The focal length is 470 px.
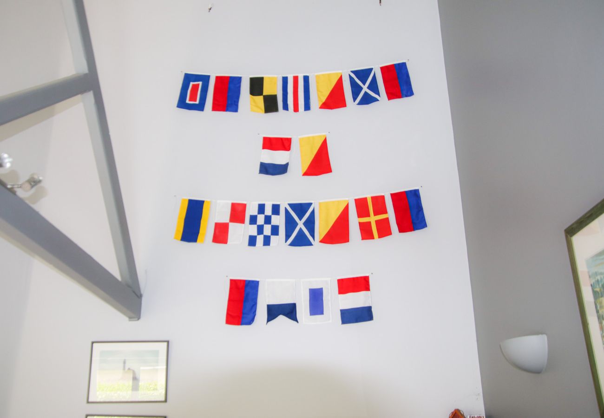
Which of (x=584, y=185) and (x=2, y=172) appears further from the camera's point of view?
(x=2, y=172)

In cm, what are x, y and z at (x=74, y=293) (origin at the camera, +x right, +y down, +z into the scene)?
(-157, 58, 320)

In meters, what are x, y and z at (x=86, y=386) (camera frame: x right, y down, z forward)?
(-1.42, 1.17, 3.06)

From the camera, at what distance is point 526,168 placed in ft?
7.20

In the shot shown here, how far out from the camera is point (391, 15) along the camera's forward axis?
11.9 ft

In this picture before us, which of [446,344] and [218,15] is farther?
[218,15]

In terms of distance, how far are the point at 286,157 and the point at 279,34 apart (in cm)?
103

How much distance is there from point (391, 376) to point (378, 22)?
8.50ft

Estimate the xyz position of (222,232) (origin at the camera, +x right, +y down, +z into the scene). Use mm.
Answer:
(-555, 167, 3240)

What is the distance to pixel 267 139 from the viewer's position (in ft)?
11.1

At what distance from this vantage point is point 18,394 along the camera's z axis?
3.04m

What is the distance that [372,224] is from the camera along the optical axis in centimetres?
319

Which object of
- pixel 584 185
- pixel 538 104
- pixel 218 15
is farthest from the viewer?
pixel 218 15

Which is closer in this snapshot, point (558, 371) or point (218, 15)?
point (558, 371)

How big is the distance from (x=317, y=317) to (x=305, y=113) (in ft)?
4.87

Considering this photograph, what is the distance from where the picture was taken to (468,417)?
2857 millimetres

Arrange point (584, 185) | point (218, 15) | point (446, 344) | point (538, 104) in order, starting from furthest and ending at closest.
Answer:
point (218, 15)
point (446, 344)
point (538, 104)
point (584, 185)

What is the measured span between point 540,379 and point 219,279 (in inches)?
78.2

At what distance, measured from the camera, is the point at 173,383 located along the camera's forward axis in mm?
3021

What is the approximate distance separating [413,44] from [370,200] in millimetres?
1292

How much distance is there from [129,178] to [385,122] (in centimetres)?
191

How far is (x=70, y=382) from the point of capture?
121 inches

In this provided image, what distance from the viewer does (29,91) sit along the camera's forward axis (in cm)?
237
